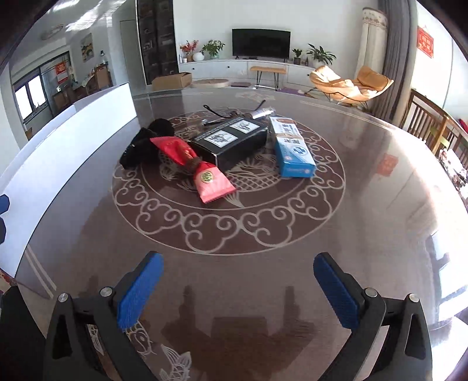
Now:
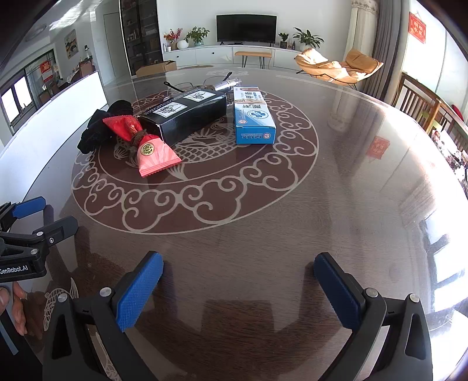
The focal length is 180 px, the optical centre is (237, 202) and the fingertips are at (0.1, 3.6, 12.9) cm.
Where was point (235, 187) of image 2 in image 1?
[285, 215]
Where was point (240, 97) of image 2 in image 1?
[280, 130]
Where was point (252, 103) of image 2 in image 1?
[291, 137]
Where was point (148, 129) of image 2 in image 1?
[203, 157]
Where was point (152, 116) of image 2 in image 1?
[205, 143]
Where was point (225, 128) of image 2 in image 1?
[268, 160]
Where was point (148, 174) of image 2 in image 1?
[209, 201]
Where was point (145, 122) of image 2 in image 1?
[198, 148]
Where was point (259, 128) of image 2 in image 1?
[302, 165]
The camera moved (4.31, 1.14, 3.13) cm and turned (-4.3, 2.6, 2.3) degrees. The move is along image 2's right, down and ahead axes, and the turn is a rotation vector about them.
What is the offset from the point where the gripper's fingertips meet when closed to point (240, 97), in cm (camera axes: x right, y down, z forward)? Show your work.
Match in image 1: (280, 130)
Lens distortion: too large to triangulate
Depth ≈ 21.3 cm
Right of the camera ≈ 0.5 cm
Down from the camera ≈ -14.0 cm
Offset = (right, down, depth) − fingertips = (0.5, -14.0, 21.3) − (0.1, 3.6, 12.9) = (0.4, -17.6, 8.4) cm
Between the fingers? no
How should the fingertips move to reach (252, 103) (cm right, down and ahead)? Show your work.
Match in image 1: (291, 137)
Lens distortion: too large to triangulate
Depth ≈ 20.0 cm
Right of the camera ≈ 2.0 cm
Down from the camera ≈ -12.3 cm
Offset = (right, down, depth) − fingertips = (2.0, -12.3, 20.0) − (0.1, 3.6, 12.9) = (1.9, -15.9, 7.1) cm
Between the fingers? no
